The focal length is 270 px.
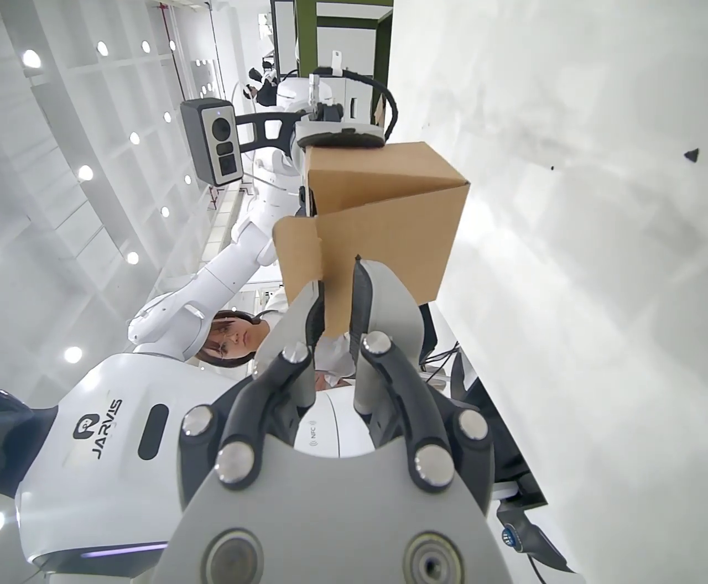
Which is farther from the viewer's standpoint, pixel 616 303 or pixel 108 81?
pixel 108 81

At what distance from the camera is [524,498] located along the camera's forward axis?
23.65 inches

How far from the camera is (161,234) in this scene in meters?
4.649

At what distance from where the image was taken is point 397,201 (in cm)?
13.6

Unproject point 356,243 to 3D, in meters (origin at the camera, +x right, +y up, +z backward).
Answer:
(0.001, 0.020, -0.140)

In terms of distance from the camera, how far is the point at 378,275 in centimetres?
10.3

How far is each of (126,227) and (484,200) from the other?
5.214m

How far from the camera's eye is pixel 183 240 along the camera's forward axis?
5.230 meters

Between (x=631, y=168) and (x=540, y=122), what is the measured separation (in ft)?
0.304

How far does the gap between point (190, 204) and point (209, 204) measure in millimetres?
600

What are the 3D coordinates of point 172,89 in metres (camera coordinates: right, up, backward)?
(-3.546, 3.717, -4.778)

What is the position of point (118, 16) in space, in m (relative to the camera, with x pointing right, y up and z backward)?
(-3.655, 4.086, -3.452)

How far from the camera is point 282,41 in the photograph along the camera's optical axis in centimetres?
123.1

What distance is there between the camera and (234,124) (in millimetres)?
225

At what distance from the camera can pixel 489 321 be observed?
0.332m

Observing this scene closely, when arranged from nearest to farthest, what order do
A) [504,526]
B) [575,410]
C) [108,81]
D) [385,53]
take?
[575,410]
[504,526]
[385,53]
[108,81]

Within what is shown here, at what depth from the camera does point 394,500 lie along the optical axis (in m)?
0.053

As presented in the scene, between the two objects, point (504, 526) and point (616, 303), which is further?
point (504, 526)

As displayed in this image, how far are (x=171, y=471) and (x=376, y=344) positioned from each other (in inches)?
15.69

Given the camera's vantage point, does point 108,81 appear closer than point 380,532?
No

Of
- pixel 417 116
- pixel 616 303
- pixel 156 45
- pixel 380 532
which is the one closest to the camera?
pixel 380 532

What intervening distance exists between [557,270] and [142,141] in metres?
5.952
